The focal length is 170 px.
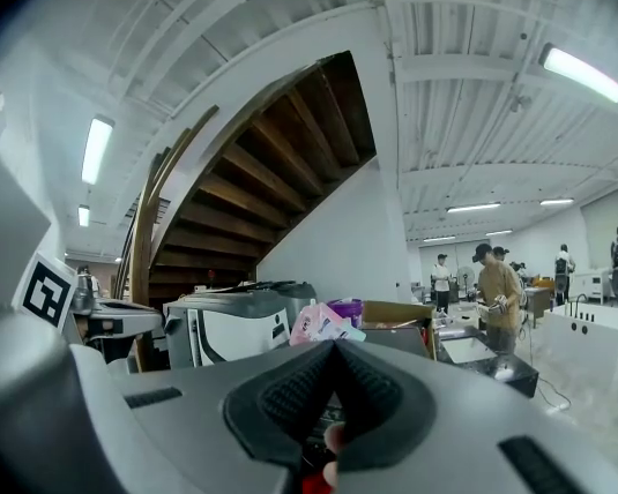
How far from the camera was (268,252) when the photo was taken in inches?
86.95

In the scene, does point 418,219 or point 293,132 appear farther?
point 418,219

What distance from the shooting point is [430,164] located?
190.8 cm

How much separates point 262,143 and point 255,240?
1.182 meters

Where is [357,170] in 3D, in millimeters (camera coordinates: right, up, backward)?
(519, 863, -1802)

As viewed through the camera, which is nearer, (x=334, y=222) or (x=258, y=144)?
(x=258, y=144)

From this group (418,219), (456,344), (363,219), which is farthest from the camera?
(418,219)

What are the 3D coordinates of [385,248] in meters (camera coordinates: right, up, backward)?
(0.780, -0.013, -1.675)

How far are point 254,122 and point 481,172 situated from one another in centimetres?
296.3

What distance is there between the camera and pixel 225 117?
1048 millimetres

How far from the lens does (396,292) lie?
62.28 inches

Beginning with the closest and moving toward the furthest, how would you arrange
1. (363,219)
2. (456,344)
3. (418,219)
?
(456,344) → (363,219) → (418,219)

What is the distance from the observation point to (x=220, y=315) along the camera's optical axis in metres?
0.743

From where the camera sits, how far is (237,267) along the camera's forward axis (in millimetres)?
2121

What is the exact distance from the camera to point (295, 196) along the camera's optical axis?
1.791 m

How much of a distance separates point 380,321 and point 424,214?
3.186 meters

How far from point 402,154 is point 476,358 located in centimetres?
188.9

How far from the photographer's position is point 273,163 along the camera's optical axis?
1.378 metres

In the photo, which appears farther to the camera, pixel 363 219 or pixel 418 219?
pixel 418 219

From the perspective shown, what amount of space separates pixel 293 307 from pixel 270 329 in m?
0.536

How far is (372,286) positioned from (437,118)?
6.085ft

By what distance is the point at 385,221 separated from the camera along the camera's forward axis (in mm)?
1706

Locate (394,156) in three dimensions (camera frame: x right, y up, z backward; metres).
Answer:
(0.866, 0.971, -1.579)
